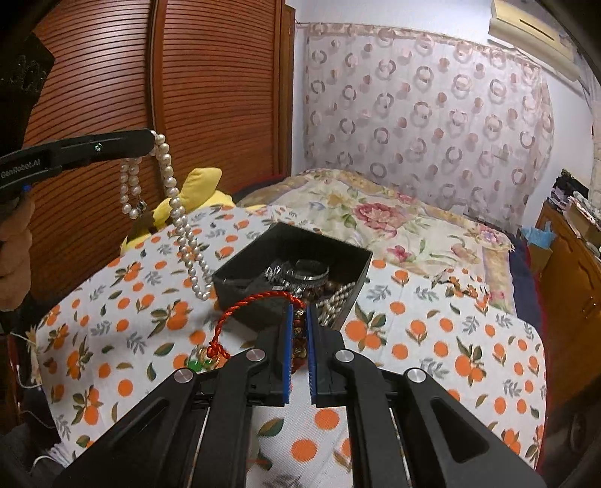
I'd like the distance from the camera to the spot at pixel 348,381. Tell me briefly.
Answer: Looks like 6.9 cm.
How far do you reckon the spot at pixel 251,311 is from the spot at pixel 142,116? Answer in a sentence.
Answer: I'd say 84.2 cm.
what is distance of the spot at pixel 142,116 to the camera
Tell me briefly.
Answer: About 58.2 cm from the camera.
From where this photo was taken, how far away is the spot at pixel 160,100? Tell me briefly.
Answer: Somewhere near 57.8 cm.
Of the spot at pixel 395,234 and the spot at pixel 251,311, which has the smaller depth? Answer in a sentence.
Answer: The spot at pixel 251,311 is in front.
